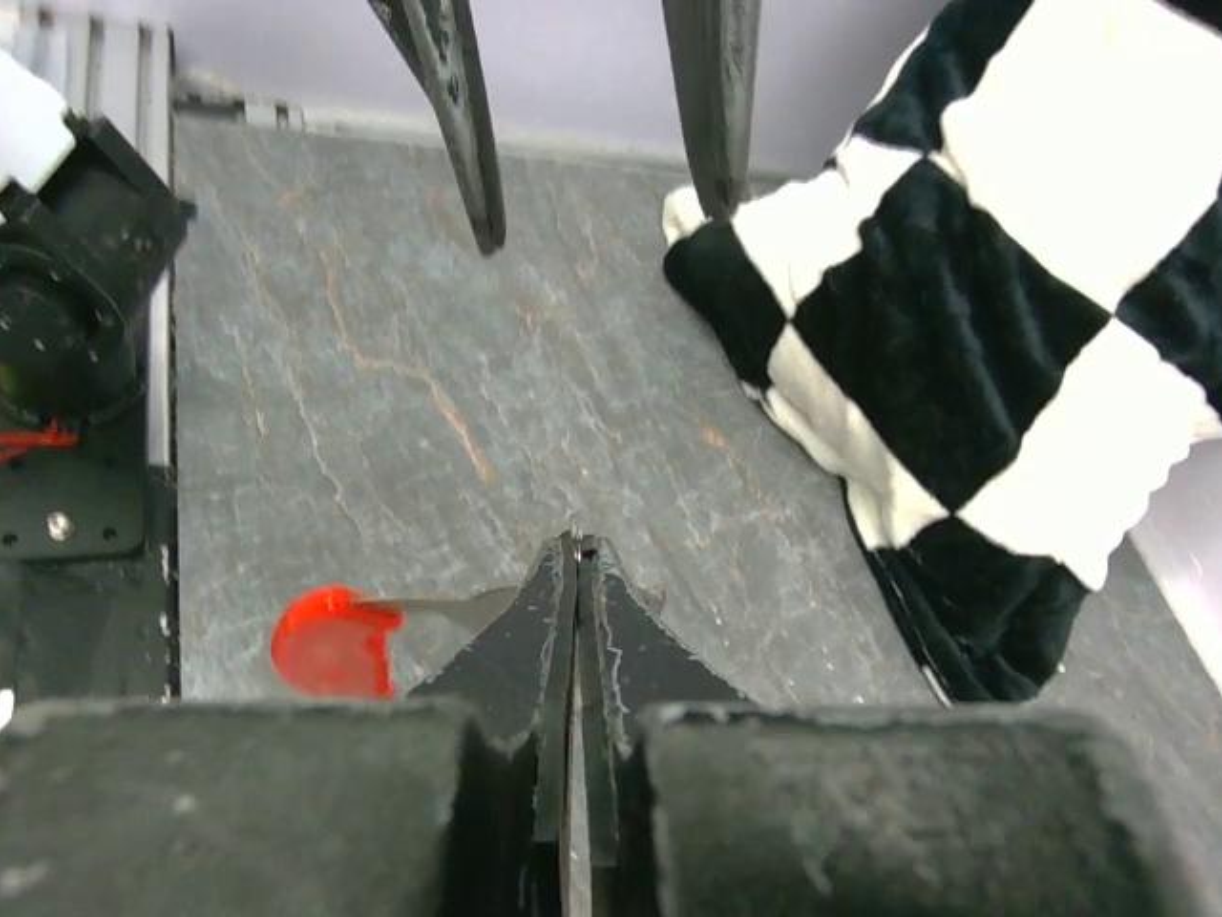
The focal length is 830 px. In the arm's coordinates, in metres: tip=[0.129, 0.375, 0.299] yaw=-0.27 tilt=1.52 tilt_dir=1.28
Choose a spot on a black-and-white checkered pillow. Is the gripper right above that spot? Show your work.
Black-and-white checkered pillow: at (1054, 287)
Going straight down, the gripper lands at: (369, 852)
Error right in the picture ≈ 0.315 m
Error up in the picture ≈ 0.277 m
Picture right, in the arm's axes = (cos(yaw), sin(yaw)) = (cos(-0.27), sin(-0.27)) = (0.964, -0.267)
Picture up, in the arm's axes = (-sin(yaw), cos(yaw)) = (0.267, 0.964)
Move = error right × picture right + error up × picture up = 0.315 × (0.964, -0.267) + 0.277 × (0.267, 0.964) = (0.378, 0.183) m
Goal = tip + move = (0.129, 0.375) + (0.378, 0.183) = (0.507, 0.558) m
Distance to move = √(0.378² + 0.183²) = 0.420 m
Lined up (within 0.02 m)? 0.420 ≥ 0.02, so no
